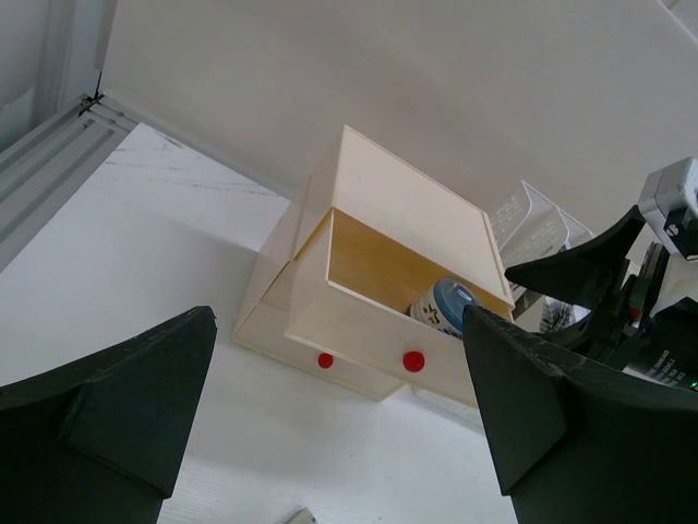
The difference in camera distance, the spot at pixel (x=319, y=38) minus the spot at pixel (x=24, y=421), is 54.4 centimetres.
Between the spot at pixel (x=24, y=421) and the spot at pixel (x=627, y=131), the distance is 82.5 centimetres.
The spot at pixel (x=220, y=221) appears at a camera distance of 63.4 centimetres.
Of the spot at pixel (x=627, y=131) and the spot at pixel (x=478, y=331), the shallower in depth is the spot at pixel (x=478, y=331).
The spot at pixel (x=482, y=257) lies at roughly 48.2 centimetres from the camera.
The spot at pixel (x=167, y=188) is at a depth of 61.4 centimetres.
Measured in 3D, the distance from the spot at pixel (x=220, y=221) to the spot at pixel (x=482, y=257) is 37.9 centimetres.
